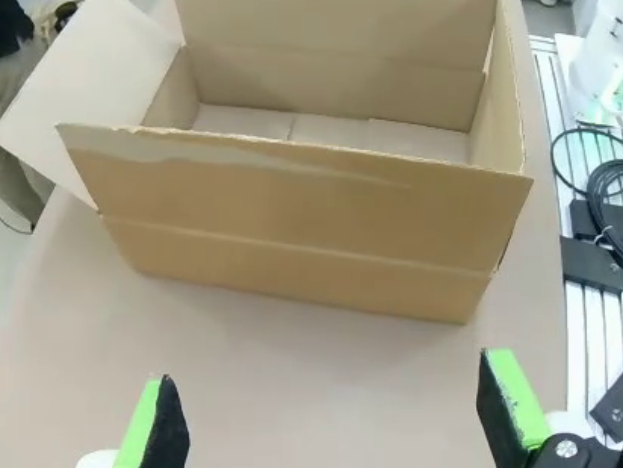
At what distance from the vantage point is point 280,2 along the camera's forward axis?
1.760 ft

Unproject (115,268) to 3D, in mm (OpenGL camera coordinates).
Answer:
(-212, -39, -567)

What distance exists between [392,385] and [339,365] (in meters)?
0.05

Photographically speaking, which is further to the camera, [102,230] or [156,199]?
[102,230]

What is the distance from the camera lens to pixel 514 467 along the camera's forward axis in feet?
0.32

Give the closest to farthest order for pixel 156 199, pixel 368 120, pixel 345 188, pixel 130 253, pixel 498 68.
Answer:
pixel 345 188 → pixel 156 199 → pixel 498 68 → pixel 130 253 → pixel 368 120

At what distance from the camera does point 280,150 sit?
0.36 meters

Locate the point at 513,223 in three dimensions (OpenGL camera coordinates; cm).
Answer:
(14.4, 0.7, -37.2)

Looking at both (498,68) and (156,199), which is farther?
(498,68)

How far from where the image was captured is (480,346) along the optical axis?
513 millimetres

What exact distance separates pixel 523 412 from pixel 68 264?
1.849 ft

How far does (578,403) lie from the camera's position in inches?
24.47

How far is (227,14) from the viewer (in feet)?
1.83

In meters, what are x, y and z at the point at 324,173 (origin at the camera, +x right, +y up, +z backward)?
(0.009, 0.040, -0.365)

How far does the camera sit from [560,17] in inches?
90.01

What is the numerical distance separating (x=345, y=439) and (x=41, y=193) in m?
1.32

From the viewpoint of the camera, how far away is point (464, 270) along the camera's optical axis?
1.429 ft

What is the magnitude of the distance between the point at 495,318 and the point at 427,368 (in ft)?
0.29

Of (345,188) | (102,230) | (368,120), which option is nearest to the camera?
(345,188)

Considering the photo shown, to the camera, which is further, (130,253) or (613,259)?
(613,259)

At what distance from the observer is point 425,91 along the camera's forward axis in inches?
24.02

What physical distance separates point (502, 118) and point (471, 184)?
121 millimetres

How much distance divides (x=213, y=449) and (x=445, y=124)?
1.486ft
